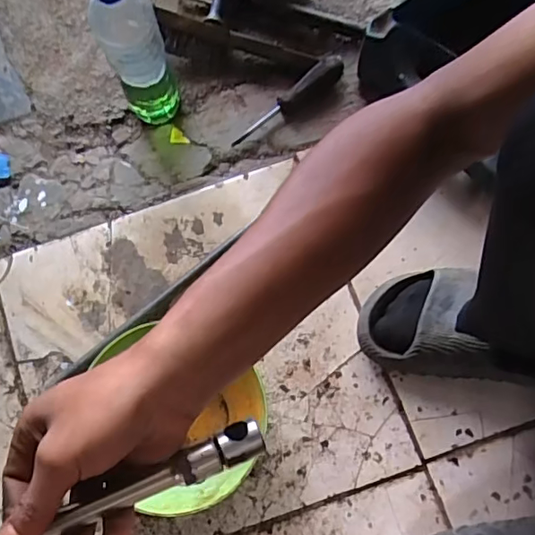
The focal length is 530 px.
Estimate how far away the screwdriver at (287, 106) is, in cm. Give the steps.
Opposite edges: (235, 146), (335, 55)
Physical span across the view ≈ 17.3 cm
Span in the image = √((335 − 235)² + (146 − 55)²) = 135 px
Distance from the camera = focal length × physical span / span in the image = 530 × 17.3 / 135 = 67.9 cm
